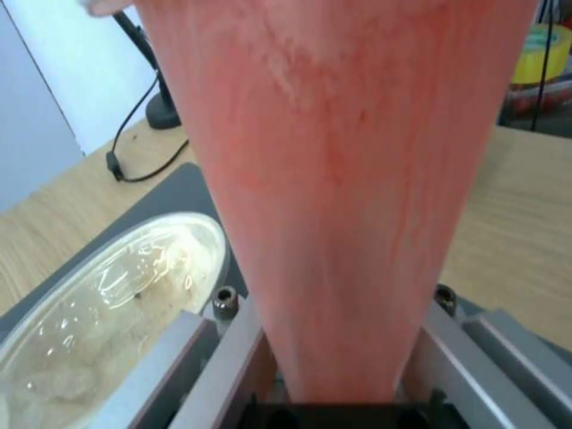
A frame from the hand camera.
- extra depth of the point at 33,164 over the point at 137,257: 57 centimetres
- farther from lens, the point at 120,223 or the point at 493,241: The point at 120,223
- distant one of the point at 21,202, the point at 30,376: The point at 21,202
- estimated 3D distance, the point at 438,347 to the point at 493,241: 29 centimetres
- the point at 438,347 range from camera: 7 centimetres
